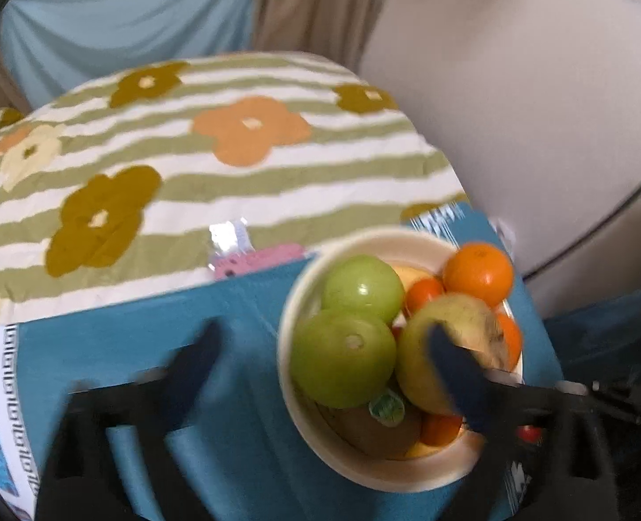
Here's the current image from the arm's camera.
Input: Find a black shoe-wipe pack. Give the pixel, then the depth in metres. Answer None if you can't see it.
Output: None
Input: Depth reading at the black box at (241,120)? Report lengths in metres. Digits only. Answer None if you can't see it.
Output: None
Input: Is a green apple in the frame?
Output: yes
Input: At which pixel can you see the cream bowl, and how far away, in metres? Answer None if you can't see it.
Output: (399,476), 0.126 m
Input: Need the closer of the spot at (362,56) and the spot at (234,317) to the camera.
Output: spot at (234,317)
